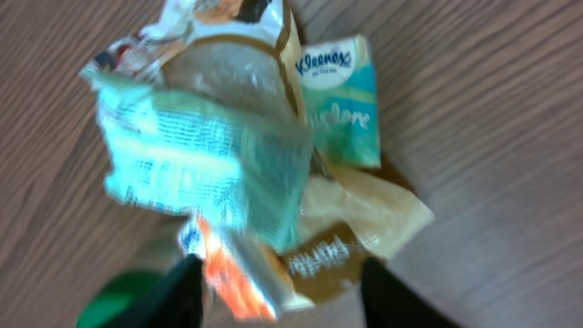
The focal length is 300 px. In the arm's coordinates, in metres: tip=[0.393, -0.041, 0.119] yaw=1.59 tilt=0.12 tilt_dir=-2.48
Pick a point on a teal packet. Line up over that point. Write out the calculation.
Teal packet: at (334, 68)
Where the gripper would land: (296, 199)
Error right in the image ≈ 0.017 m
Error up in the image ≈ 0.060 m
Image right, in the arm's axes = (cos(yaw), sin(yaw)) = (cos(1.59), sin(1.59)) = (-0.019, 1.000)
Image up, in the arm's axes = (-sin(yaw), cos(yaw)) = (-1.000, -0.019)
Move = error right × image right + error up × image up = 0.017 × (-0.019, 1.000) + 0.060 × (-1.000, -0.019) = (-0.060, 0.016) m
Goal = tip + move = (0.393, -0.041) + (-0.060, 0.016) = (0.333, -0.025) m
Distance to move = √((-0.060)² + 0.016²) = 0.062 m
Lined up before the move (within 0.02 m)? 0.062 ≥ 0.02, so no
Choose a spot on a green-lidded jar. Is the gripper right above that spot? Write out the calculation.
Green-lidded jar: at (155, 260)
Where the gripper would land: (296, 199)
Error right in the image ≈ -0.092 m
Error up in the image ≈ -0.057 m
Image right, in the arm's axes = (cos(yaw), sin(yaw)) = (cos(1.59), sin(1.59)) = (-0.019, 1.000)
Image up, in the arm's axes = (-sin(yaw), cos(yaw)) = (-1.000, -0.019)
Move = error right × image right + error up × image up = -0.092 × (-0.019, 1.000) + (-0.057) × (-1.000, -0.019) = (0.059, -0.091) m
Goal = tip + move = (0.393, -0.041) + (0.059, -0.091) = (0.452, -0.132) m
Distance to move = √(0.059² + (-0.091)²) = 0.108 m
Lined up (within 0.02 m)? 0.108 ≥ 0.02, so no
